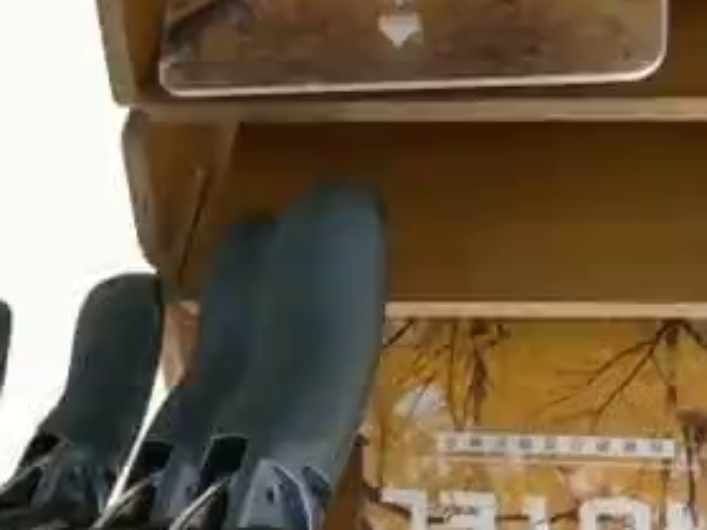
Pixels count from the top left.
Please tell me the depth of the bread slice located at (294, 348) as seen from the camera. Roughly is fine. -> There isn't a bread slice in this view.
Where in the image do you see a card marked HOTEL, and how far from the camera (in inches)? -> (579, 470), 6 inches
